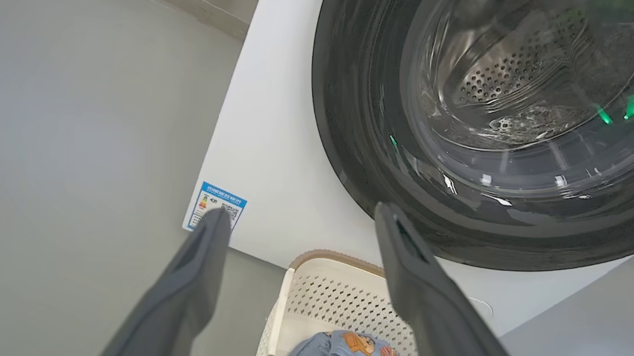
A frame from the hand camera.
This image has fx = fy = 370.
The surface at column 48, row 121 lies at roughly 0.57 m from the camera.
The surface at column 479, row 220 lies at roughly 0.43 m from the camera.
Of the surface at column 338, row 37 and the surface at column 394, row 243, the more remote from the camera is the surface at column 338, row 37.
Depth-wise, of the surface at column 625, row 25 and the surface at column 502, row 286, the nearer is the surface at column 625, row 25.
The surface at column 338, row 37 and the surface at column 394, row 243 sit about 0.27 m from each other.
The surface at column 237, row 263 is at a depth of 0.57 m.
